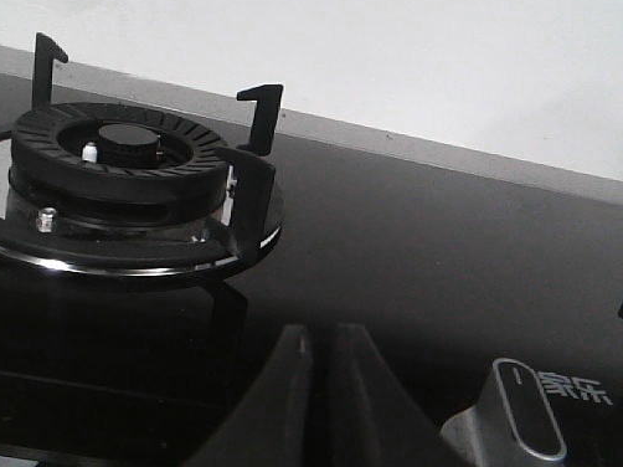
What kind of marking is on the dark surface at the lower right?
Light-coloured Chinese characters
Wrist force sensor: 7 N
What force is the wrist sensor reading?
7 N
Depth difference? the spot at pixel x=261, y=8 vs. the spot at pixel x=384, y=437. A rough figure will do. Use a full sentence.
The distance from the camera to the spot at pixel x=261, y=8 exceeds that to the spot at pixel x=384, y=437 by 46 centimeters.
How far does the silver knob at x=529, y=426 lie from the point of view of this shot? A rough figure will do. Use a full sentence.
The photo places the silver knob at x=529, y=426 at a depth of 18 centimeters.
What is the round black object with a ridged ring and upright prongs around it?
It is a gas stove burner.
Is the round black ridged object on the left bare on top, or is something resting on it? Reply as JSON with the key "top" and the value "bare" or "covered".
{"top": "bare"}
In this picture, how far from the camera is the empty burner at x=114, y=170? A rough figure will do. Use a full sentence.
The camera sees the empty burner at x=114, y=170 at a depth of 29 centimeters.
